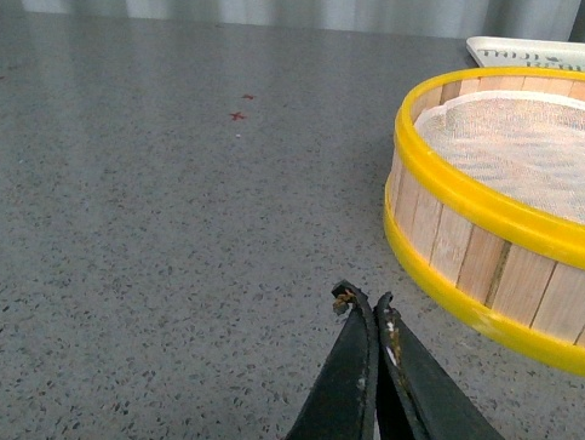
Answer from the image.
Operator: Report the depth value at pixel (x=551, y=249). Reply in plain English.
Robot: Around 17.4 cm.
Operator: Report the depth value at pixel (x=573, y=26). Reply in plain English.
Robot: Around 67.4 cm.
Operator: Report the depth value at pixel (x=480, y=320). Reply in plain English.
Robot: Around 20.9 cm.
